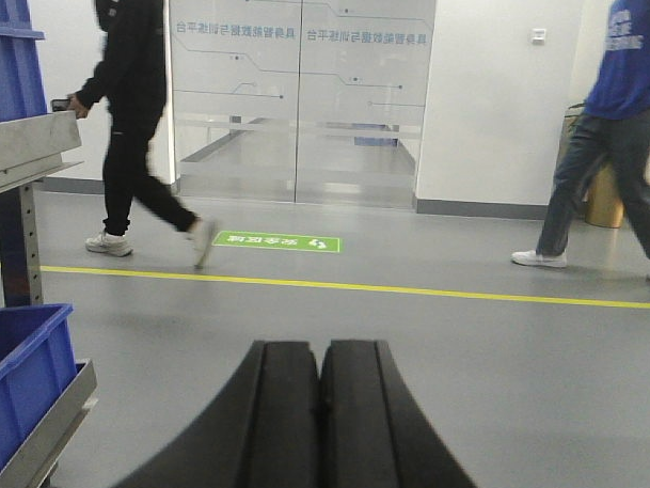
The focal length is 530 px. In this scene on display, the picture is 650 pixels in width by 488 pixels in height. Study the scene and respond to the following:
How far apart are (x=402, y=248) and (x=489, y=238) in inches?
24.69

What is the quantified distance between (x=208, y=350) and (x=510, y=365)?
1.078 metres

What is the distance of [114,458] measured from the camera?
139.9 cm

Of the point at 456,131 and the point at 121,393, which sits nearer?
the point at 121,393

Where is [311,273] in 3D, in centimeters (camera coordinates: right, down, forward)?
(-6.9, 15.3, 267.1)

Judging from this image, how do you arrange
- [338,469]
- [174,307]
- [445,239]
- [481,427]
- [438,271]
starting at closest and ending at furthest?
1. [338,469]
2. [481,427]
3. [174,307]
4. [438,271]
5. [445,239]

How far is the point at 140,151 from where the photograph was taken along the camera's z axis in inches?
87.04

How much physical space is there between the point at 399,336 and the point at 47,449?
1342mm

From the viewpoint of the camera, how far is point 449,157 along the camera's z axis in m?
3.825

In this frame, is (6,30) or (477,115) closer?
(6,30)

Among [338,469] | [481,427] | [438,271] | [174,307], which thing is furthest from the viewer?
[438,271]

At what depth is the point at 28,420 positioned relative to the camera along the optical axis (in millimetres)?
934

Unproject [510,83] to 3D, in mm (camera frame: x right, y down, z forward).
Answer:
(1299, -1122, 3676)

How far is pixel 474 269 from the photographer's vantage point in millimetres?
2845

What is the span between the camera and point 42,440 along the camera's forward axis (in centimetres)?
99.6

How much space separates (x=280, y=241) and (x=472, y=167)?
1.612 metres

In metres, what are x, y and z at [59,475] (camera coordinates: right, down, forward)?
(-0.671, 0.585, 1.334)

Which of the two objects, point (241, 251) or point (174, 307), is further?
point (241, 251)

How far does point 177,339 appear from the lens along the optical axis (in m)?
1.974

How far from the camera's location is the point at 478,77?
366.9cm

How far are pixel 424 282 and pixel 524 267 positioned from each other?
2.129ft

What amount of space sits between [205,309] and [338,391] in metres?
2.197

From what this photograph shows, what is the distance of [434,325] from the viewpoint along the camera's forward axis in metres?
2.178
